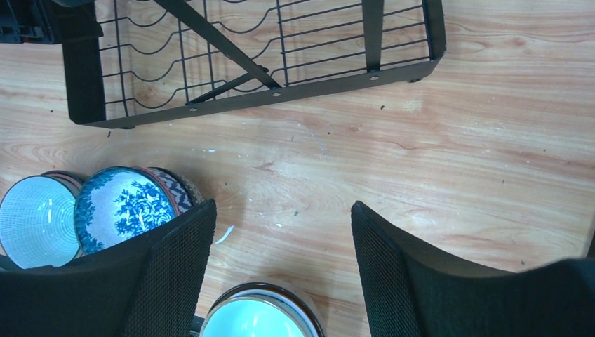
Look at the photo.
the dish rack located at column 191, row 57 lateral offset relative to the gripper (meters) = left 0.128
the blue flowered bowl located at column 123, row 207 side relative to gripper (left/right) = left
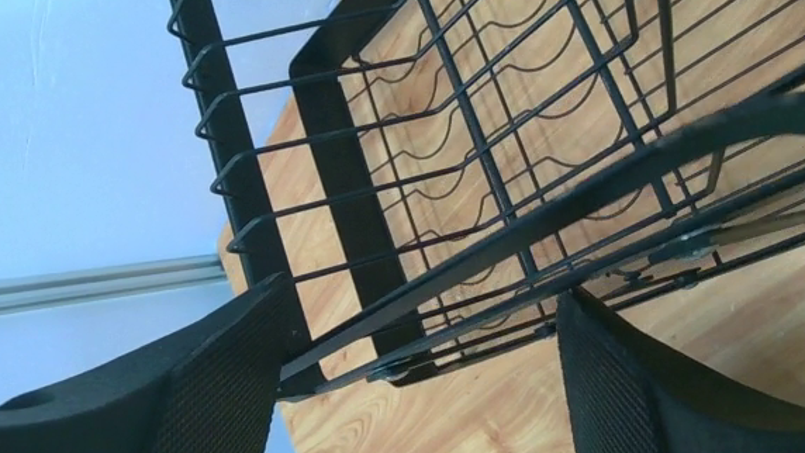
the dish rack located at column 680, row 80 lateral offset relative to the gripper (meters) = right 0.138
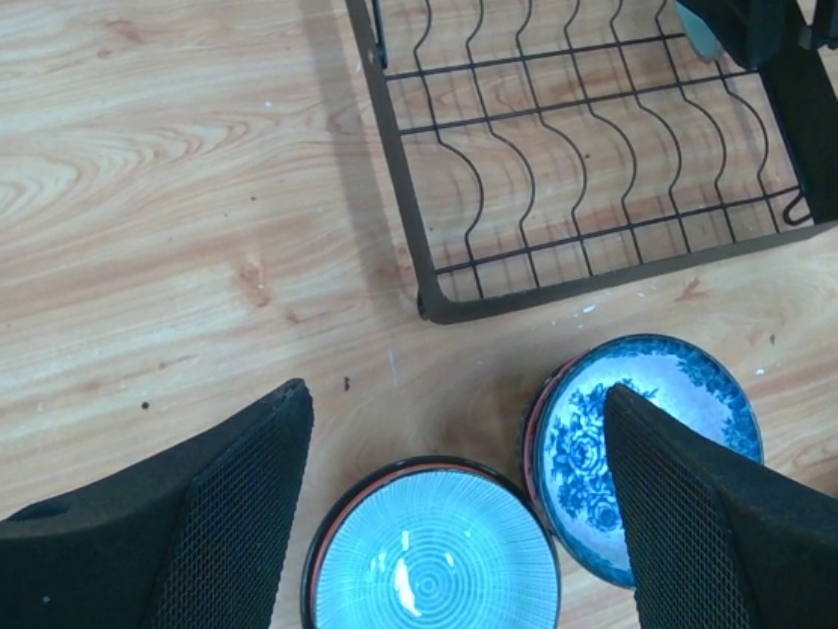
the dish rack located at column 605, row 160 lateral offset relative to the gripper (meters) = right 0.096
